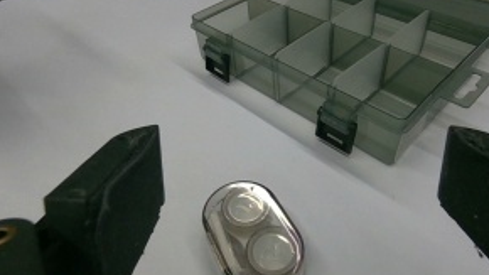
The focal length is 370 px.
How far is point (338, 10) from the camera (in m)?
0.357
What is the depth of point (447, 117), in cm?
25.9
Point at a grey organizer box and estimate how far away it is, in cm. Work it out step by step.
Position in the image: (354, 43)
Endpoints: (192, 20), (486, 87)
Size in pixels = sqrt((486 - 192)**2 + (87 - 20)**2) = 302 px
Physical size ~ 22.0 cm
Distance from the camera = focal length * physical size / size in pixels = 370 * 22.0 / 302 = 27.0 cm
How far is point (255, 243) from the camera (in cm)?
17.6
